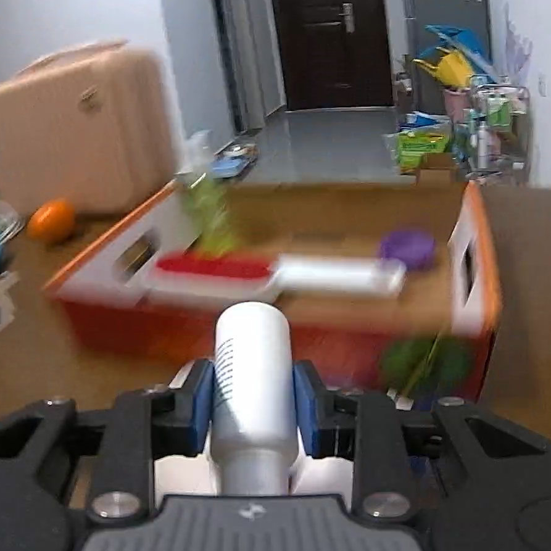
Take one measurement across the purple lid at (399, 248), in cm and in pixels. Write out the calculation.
True size: about 5.4 cm
Edges: (379, 245), (435, 254)
Size in the image = sqrt((435 - 379)^2 + (254 - 245)^2) = 57 px
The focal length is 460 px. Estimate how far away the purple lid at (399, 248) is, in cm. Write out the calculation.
Depth = focal length * true size / size in the image = 460 * 5.4 / 57 = 43.6 cm
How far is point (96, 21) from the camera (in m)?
2.628
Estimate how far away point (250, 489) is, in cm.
10.3
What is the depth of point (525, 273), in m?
0.383
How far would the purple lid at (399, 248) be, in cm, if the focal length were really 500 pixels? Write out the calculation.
Depth = focal length * true size / size in the image = 500 * 5.4 / 57 = 47.4 cm
